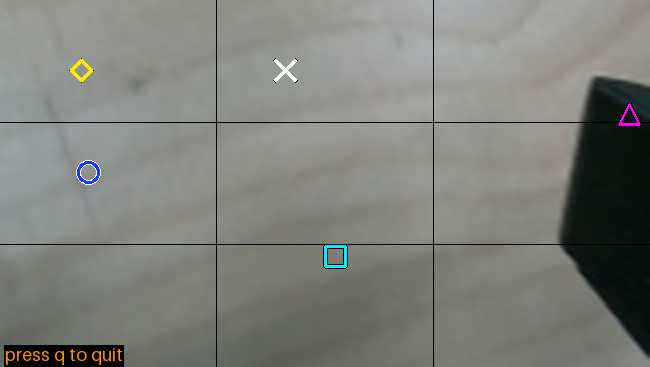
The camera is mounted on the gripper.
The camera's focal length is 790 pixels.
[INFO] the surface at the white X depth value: 137 mm.
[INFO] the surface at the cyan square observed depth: 129 mm.
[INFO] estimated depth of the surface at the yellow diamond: 128 mm.
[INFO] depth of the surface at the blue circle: 123 mm.
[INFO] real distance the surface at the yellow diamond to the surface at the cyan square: 52 mm.
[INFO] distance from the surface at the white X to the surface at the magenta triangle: 61 mm.
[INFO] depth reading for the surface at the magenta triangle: 92 mm.
